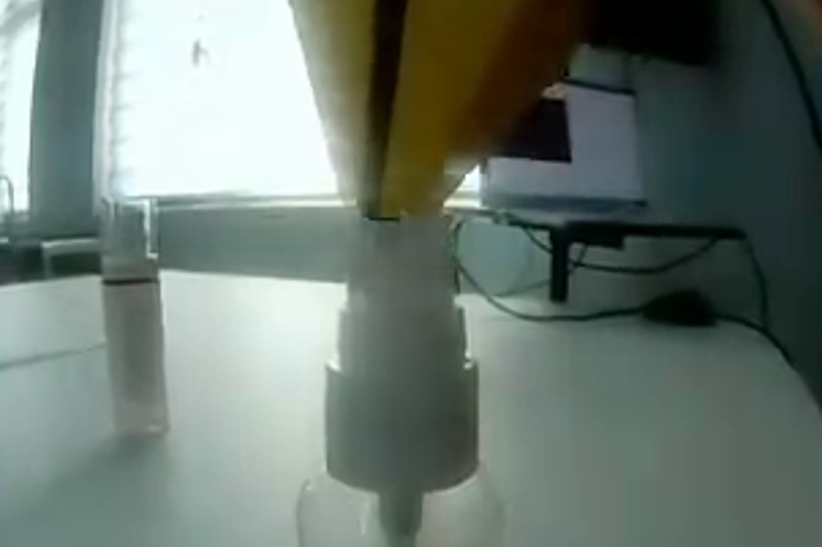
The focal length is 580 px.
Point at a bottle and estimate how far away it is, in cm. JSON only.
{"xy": [401, 518], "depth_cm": 7.9}
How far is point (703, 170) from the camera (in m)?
0.905
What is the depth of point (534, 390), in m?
0.371
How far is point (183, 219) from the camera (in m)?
1.783
